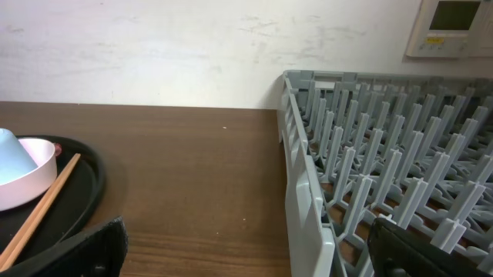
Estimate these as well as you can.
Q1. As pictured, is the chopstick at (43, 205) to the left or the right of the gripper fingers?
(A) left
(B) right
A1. (A) left

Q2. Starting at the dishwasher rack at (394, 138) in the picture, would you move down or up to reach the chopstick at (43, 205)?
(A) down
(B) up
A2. (A) down

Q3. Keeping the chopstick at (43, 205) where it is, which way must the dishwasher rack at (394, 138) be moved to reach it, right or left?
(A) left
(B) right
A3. (A) left

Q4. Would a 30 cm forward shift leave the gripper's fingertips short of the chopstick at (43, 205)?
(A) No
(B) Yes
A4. (A) No

